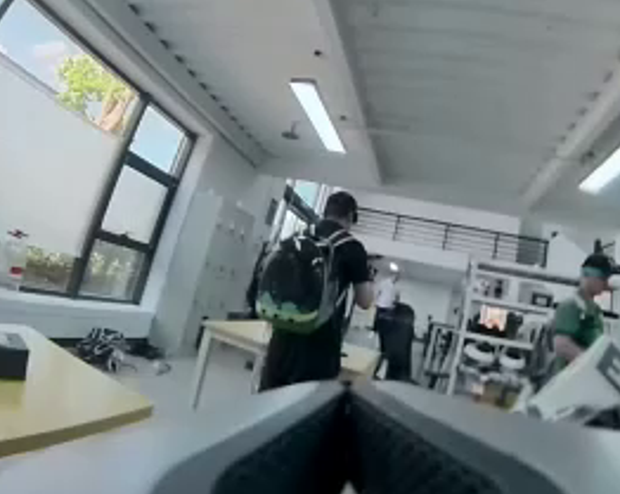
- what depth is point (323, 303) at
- The depth is 1.42m.
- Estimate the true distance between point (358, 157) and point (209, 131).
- Around 1.81m.
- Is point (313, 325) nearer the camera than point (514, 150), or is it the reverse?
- Should be point (313, 325).
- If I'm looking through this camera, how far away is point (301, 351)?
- Roughly 1.56m.
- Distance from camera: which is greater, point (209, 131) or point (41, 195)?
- Point (209, 131) is more distant.
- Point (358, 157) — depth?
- It's about 4.26m away.
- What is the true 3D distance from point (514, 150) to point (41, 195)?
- I get 4.18m.
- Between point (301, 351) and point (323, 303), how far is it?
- That's roughly 0.28m.
